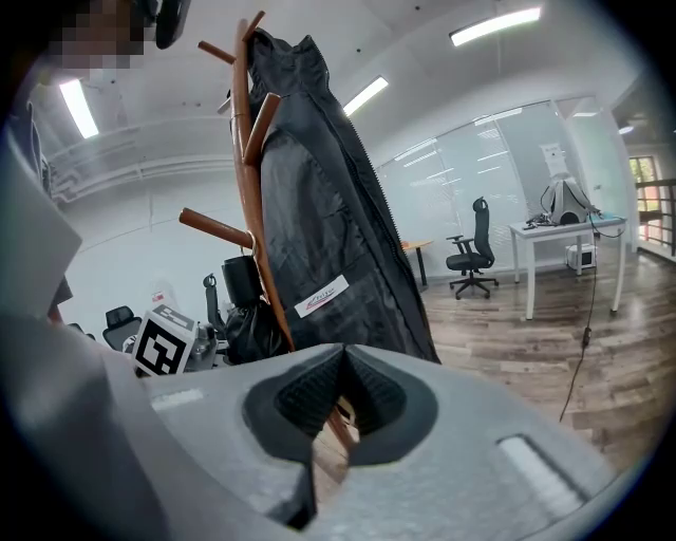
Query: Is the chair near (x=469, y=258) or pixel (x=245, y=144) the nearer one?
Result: pixel (x=245, y=144)
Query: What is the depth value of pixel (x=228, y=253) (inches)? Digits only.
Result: 89.5
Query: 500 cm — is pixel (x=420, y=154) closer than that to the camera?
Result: Yes.
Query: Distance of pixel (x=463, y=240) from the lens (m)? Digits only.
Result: 1.744
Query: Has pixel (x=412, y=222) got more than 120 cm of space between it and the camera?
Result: Yes.
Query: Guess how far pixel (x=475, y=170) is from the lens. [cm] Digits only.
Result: 181.7
